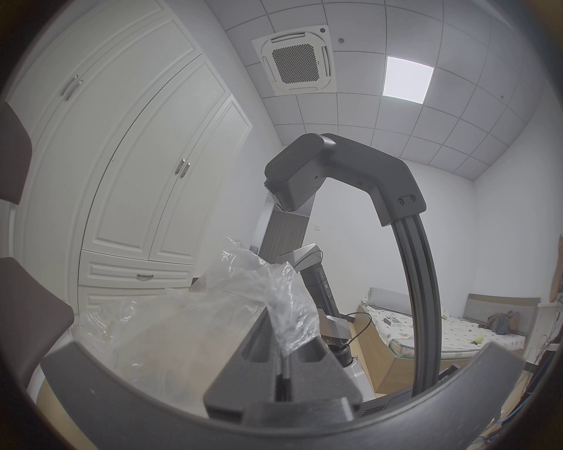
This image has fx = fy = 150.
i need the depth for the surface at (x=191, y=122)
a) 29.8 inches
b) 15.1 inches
a
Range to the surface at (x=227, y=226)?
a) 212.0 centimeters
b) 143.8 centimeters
a
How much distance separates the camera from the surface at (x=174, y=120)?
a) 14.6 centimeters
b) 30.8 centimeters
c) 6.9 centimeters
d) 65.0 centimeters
d
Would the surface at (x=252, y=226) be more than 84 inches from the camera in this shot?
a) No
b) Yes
b
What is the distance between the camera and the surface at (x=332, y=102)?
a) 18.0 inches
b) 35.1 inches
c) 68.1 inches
c
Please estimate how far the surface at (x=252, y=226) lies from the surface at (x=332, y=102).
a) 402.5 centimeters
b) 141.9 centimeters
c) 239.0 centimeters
c
